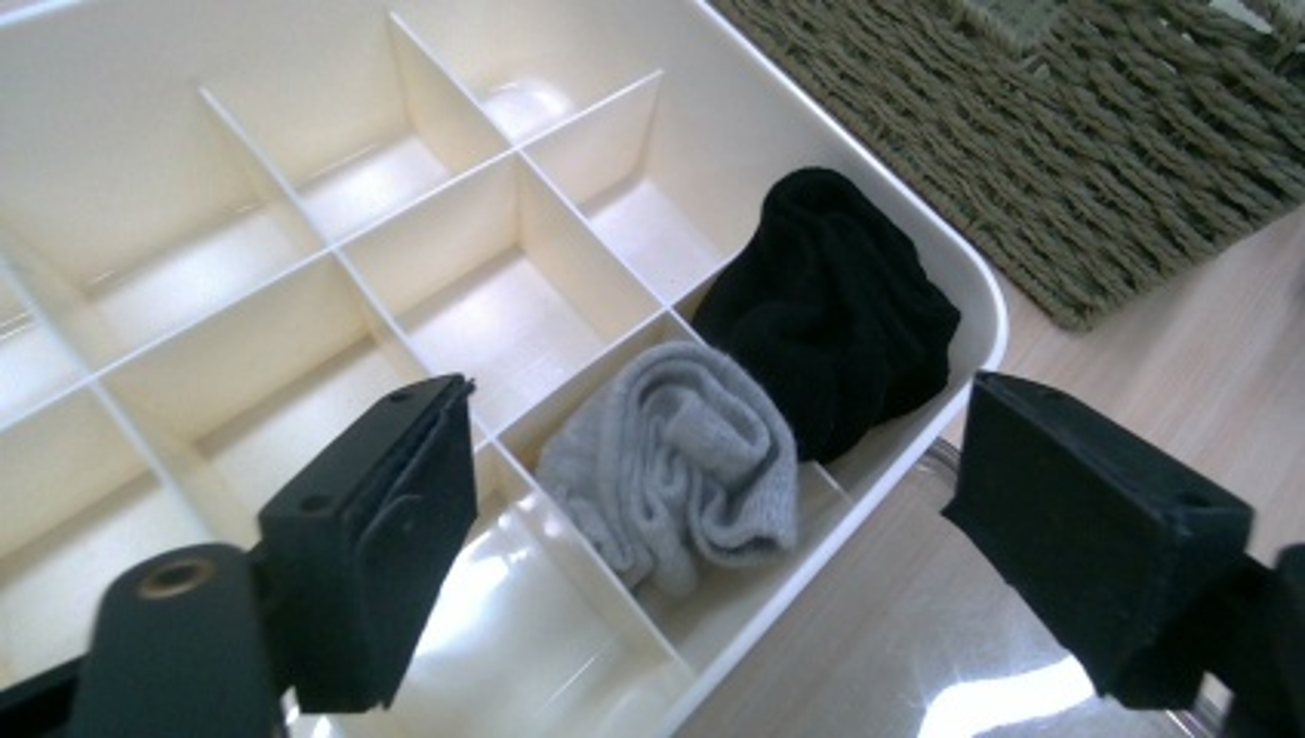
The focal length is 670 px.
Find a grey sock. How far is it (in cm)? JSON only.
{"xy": [669, 462], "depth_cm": 14.7}
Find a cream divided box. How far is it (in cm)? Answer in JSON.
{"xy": [352, 195], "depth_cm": 22.3}
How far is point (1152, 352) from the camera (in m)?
0.27
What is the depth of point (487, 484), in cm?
18.2
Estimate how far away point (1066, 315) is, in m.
0.26
